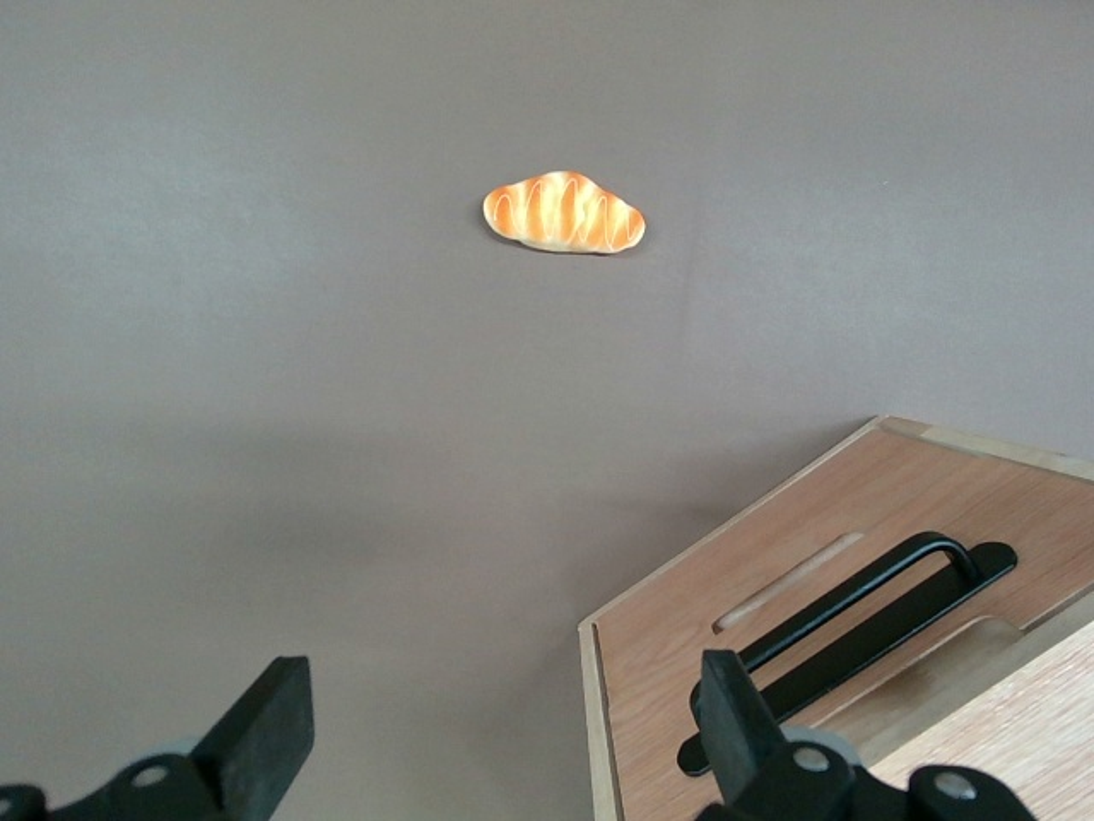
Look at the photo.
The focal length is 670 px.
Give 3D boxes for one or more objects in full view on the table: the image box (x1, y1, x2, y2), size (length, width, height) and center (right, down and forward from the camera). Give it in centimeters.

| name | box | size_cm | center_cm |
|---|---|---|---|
| bread loaf | [484, 171, 644, 255] | [12.9, 6.0, 3.4] | [1.5, -16.2, 55.1] |

